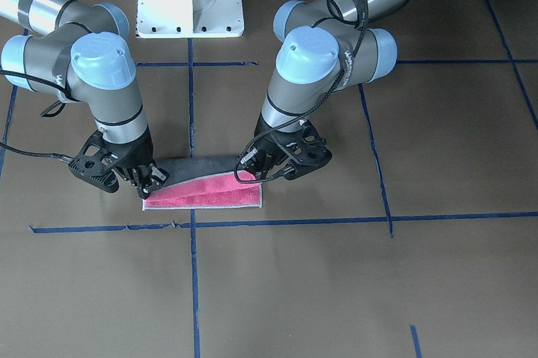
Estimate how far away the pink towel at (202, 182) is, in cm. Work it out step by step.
Endpoints: (201, 157), (202, 208)
Physical size ≈ 10.6 cm
Apparent size = sqrt((202 - 201)^2 + (208 - 157)^2) = 51 px
Focal length ≈ 420 px
Distance = focal length * physical size / apparent size = 420 * 10.6 / 51 = 87.3 cm
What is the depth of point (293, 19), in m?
0.70
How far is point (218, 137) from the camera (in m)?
0.92
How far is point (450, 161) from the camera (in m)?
0.92
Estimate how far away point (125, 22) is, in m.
0.71
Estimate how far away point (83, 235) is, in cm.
81.6
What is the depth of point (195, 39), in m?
1.02
